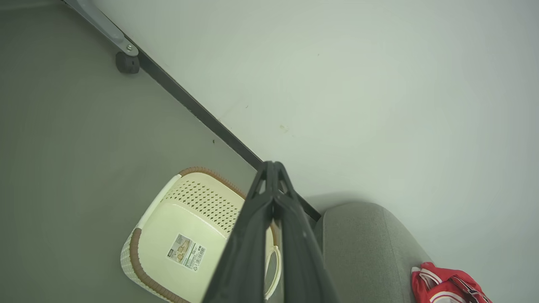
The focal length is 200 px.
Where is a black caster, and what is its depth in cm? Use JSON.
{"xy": [128, 65], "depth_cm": 53.0}
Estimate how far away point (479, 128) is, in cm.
53.2
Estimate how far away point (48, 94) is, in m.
0.40
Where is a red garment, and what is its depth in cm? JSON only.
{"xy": [442, 285], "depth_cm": 50.4}
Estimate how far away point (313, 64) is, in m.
0.52
